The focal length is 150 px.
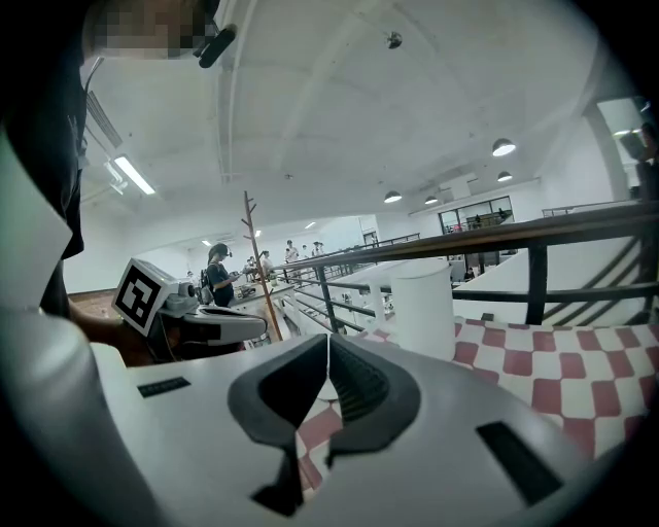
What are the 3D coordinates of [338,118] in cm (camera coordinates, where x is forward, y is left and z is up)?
(244.9, -13.4, 277.6)

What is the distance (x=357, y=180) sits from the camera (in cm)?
470.5

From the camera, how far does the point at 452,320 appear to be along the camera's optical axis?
11.16 inches

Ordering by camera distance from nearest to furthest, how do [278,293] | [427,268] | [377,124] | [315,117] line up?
[427,268] < [278,293] < [315,117] < [377,124]

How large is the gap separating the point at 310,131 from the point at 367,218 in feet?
11.728

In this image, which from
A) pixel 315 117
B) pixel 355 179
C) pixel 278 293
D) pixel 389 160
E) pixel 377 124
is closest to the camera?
pixel 278 293

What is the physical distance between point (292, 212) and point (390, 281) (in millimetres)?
4434

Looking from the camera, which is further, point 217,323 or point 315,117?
point 315,117

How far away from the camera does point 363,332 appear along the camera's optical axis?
539mm

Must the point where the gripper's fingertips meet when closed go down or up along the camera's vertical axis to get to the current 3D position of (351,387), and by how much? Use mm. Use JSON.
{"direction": "down", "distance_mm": 20}

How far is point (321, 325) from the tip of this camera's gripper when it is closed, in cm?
197.2

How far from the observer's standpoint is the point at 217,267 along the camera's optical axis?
178.9 cm

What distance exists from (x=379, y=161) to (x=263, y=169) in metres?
3.191

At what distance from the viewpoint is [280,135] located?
2592mm

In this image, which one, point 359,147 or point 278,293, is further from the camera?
point 359,147

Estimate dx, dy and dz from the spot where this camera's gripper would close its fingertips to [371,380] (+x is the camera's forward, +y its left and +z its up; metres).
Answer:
(-0.047, -0.025, -0.003)

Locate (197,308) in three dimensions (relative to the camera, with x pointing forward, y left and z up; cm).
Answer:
(16.7, 18.3, -6.7)

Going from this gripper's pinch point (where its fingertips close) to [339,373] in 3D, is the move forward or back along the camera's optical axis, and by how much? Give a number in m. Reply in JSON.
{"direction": "back", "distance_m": 0.020}

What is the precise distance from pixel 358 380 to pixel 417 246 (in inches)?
25.35

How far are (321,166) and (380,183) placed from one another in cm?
233.7

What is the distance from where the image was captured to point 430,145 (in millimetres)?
3156

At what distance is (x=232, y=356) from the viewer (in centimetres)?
6.4

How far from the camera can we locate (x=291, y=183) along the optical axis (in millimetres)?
3993

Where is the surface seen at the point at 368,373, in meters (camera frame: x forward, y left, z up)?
(0.062, -0.017, -0.054)

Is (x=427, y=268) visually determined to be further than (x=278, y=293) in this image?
No

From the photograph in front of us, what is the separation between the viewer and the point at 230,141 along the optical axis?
7.070ft

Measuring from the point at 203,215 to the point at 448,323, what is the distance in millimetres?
5010
